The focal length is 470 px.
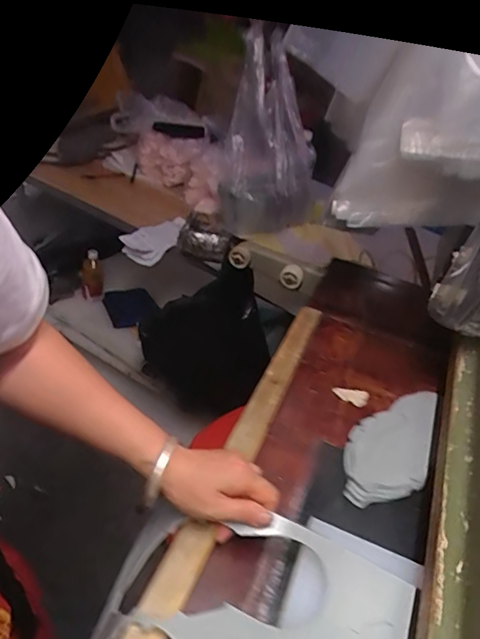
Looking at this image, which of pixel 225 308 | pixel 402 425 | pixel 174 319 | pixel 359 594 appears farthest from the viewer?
pixel 174 319

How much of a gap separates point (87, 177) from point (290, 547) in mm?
1258

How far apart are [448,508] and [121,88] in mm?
1392

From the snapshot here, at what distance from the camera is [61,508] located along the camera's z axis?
1273 mm

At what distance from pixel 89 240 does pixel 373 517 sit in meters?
1.23

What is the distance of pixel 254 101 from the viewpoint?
1038mm

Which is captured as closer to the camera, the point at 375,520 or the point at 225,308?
the point at 375,520

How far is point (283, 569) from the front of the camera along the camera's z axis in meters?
0.44

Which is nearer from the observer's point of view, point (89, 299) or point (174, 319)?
point (174, 319)

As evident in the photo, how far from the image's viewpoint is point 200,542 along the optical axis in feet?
1.41

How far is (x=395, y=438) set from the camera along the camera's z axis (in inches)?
22.32

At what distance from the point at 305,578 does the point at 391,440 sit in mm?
211

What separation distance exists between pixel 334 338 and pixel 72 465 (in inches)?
35.63

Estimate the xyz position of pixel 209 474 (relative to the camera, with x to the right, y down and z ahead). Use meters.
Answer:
(-0.027, 0.140, 0.425)

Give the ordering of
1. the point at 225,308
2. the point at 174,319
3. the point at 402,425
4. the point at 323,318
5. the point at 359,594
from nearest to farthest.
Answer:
the point at 359,594 < the point at 402,425 < the point at 323,318 < the point at 225,308 < the point at 174,319

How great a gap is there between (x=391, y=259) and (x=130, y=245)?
2.044 ft

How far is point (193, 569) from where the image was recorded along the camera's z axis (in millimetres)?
409

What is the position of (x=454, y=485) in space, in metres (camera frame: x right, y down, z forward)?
(0.199, 0.155, 0.441)

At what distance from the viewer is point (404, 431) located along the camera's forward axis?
58.0 centimetres

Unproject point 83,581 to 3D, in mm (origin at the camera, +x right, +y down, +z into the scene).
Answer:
(-401, 672, 1217)

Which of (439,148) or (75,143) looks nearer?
(439,148)

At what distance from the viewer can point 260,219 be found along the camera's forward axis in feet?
4.04

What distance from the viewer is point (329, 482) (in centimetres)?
51.9
